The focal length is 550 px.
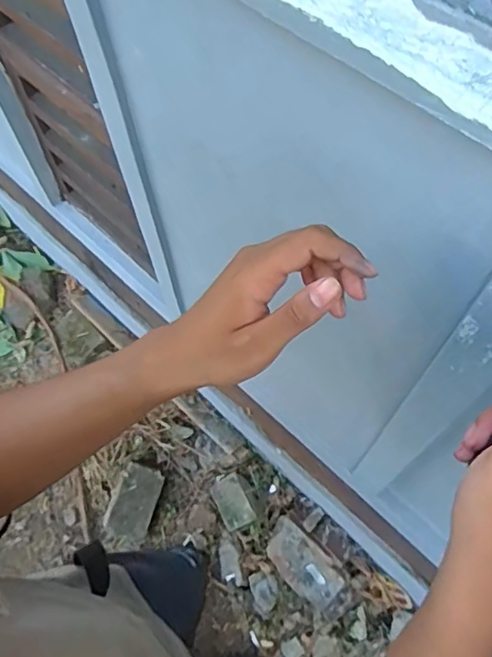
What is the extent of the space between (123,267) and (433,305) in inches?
37.41

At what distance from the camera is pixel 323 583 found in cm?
137.2

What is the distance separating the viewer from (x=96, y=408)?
0.395 m

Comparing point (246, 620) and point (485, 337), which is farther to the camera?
point (246, 620)

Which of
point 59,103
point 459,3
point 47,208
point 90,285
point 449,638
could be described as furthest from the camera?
point 90,285

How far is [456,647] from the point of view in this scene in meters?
0.298

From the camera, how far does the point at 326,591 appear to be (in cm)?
137.0

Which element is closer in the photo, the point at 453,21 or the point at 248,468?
the point at 453,21

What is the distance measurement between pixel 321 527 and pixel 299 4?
130.3cm

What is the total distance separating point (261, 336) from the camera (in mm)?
336

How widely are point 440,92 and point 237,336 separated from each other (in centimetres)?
18.2

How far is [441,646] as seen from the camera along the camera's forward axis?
30.2cm

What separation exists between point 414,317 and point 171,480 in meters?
1.177

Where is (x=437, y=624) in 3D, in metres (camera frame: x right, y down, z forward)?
(0.102, 0.153, 0.304)

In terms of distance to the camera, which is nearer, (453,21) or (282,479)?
(453,21)

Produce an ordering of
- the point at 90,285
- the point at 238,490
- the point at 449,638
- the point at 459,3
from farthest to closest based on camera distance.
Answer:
the point at 90,285
the point at 238,490
the point at 449,638
the point at 459,3

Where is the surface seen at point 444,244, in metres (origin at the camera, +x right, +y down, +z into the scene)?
(0.145, -0.061, 0.390)

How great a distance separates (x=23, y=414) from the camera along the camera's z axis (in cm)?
42.2

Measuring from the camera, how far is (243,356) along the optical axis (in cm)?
34.2

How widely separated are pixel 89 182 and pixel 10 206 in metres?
0.946

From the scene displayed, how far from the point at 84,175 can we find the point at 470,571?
3.161ft

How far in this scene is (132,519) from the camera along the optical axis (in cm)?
149.8

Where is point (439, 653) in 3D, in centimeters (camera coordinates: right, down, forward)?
(10.2, 16.7, 30.3)
